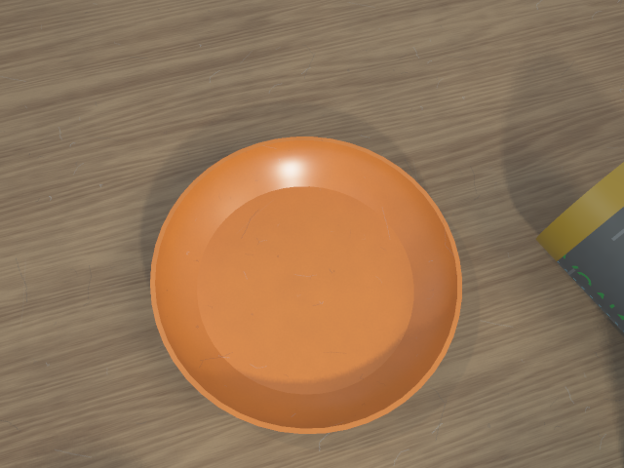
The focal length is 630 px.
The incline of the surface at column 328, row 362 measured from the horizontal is 0 degrees.
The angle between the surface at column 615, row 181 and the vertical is 78 degrees.
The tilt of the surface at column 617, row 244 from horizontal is 45 degrees.
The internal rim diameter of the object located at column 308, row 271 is 5.7 in.
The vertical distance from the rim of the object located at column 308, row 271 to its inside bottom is 0.7 in.
